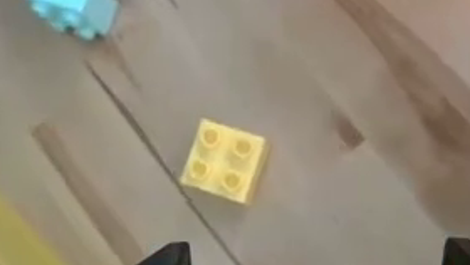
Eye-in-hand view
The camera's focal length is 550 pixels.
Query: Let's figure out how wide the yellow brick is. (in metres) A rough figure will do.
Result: About 0.03 m, judging by the image.
